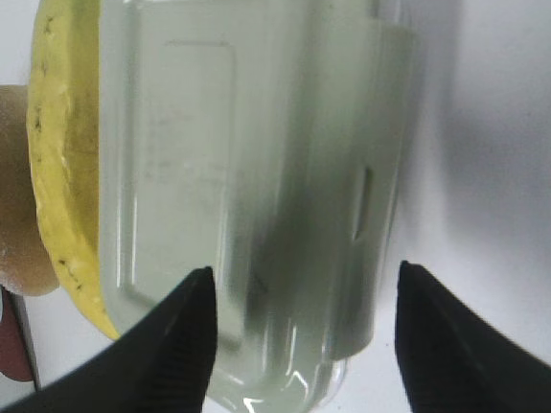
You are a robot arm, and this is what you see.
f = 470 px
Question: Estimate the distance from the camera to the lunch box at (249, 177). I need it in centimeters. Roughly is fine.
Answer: 13

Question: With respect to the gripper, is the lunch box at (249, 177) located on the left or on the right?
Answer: left

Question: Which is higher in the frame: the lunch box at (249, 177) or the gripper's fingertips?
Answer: the lunch box at (249, 177)

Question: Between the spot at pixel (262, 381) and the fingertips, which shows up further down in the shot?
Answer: the spot at pixel (262, 381)

